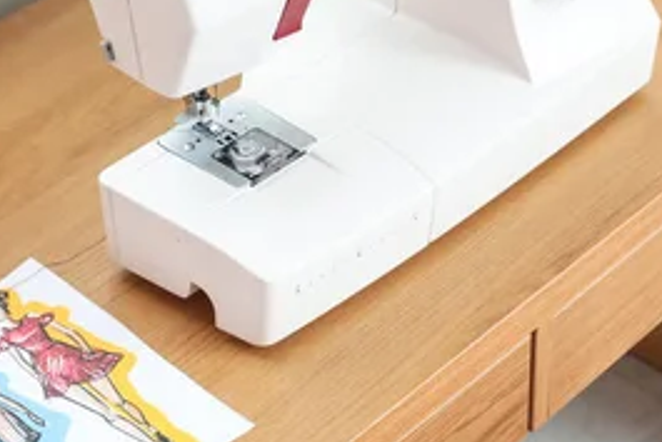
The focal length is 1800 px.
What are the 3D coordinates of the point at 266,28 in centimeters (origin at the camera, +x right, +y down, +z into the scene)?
(-4, -12, 109)

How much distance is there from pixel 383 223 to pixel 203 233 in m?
0.12

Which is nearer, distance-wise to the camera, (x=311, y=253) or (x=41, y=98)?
(x=311, y=253)

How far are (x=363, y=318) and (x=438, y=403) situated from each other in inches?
3.0

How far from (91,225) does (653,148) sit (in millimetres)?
409

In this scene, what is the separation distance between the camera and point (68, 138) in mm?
1353

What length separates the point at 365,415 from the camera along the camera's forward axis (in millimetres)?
1112

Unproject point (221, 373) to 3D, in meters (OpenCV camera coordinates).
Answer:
(-0.07, 0.10, 1.15)

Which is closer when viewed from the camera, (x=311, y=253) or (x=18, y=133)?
(x=311, y=253)

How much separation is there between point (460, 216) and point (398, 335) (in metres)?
0.11

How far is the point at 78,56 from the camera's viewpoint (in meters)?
1.44

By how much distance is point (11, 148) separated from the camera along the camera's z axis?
4.42ft

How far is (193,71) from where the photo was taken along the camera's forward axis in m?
1.06

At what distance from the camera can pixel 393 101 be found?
125 cm

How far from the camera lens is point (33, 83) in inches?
55.5

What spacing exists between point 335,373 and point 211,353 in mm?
84

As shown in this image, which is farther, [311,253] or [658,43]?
[658,43]

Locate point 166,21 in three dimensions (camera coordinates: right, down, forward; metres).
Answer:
(-0.10, -0.12, 1.04)

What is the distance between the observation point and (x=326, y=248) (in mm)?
1137

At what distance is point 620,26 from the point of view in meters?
1.31

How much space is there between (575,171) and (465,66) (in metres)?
0.11
